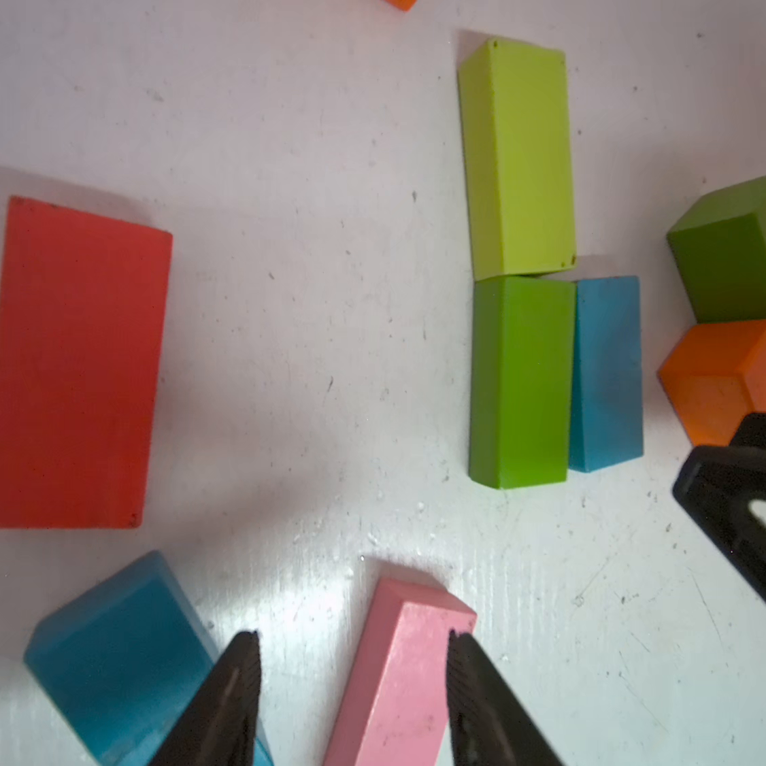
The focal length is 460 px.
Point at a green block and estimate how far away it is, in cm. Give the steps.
Location: (512, 77)
Edge pixels: (465, 160), (569, 152)
Apparent size = √((569 - 465)² + (160 - 152)²) = 104 px
Physical size ≈ 3.2 cm
Distance = focal length · physical size / apparent size = 460 · 3.2 / 104 = 14.2 cm
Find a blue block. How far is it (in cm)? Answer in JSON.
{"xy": [122, 653], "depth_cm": 10.0}
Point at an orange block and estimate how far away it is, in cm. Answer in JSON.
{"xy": [730, 369], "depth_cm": 16.3}
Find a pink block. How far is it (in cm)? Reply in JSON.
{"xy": [380, 758], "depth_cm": 12.8}
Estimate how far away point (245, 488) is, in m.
0.122
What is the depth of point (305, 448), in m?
0.127
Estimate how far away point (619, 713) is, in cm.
18.9
